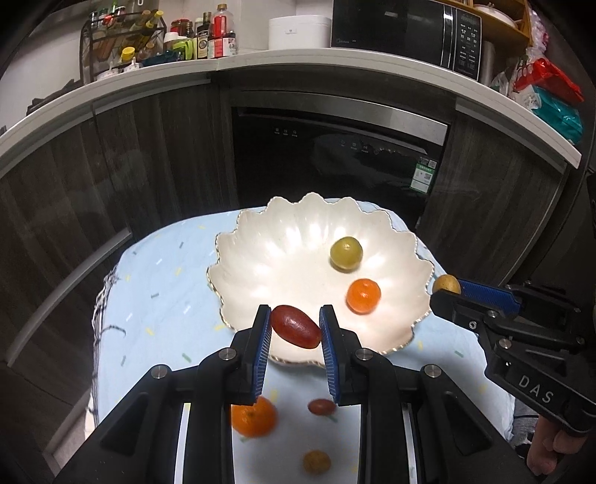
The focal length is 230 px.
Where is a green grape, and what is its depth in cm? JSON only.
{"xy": [346, 253], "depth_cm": 31.2}
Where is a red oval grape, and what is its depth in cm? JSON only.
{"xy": [295, 327], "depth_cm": 11.0}
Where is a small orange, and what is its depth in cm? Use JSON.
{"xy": [364, 297], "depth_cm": 26.7}
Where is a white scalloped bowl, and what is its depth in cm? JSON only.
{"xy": [283, 268], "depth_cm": 33.9}
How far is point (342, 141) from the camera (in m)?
0.49
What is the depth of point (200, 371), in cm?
6.7
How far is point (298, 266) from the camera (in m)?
0.34
